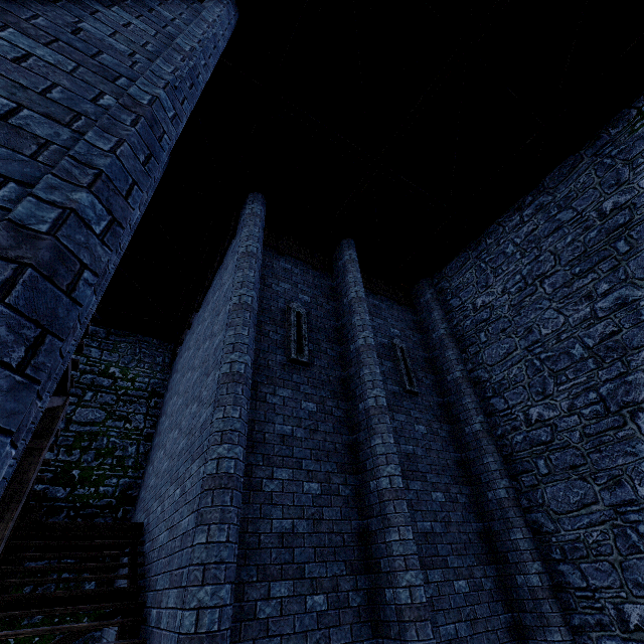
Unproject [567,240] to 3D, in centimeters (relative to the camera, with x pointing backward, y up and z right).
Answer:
(-783, 197, 596)

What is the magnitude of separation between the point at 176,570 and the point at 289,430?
253cm

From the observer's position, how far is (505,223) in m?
9.48

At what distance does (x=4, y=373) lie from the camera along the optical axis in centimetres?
107

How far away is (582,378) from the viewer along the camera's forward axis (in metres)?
6.75

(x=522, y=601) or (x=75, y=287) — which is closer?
(x=75, y=287)

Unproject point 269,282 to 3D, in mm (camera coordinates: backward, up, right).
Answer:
(-8000, 988, -1312)

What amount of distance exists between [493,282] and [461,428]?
4.21 meters

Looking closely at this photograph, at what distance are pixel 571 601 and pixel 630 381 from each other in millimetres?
4181

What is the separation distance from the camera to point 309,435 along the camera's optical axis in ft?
20.1

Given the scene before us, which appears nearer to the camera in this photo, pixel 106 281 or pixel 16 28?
pixel 16 28

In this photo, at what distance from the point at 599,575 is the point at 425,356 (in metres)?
5.68

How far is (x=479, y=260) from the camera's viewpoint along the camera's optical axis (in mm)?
9906

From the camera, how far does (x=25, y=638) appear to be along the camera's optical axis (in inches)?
294

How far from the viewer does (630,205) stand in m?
6.91

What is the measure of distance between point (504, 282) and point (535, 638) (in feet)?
25.1

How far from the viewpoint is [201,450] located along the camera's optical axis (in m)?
4.78

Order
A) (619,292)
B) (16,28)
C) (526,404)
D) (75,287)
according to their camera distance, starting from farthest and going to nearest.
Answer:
(526,404), (619,292), (16,28), (75,287)

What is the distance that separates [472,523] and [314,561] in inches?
162

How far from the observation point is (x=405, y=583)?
187 inches

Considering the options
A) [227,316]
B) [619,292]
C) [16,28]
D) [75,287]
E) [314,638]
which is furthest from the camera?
[619,292]

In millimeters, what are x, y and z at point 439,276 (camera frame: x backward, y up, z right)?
(-11180, 1590, 4070)

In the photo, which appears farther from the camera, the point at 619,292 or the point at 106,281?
the point at 619,292
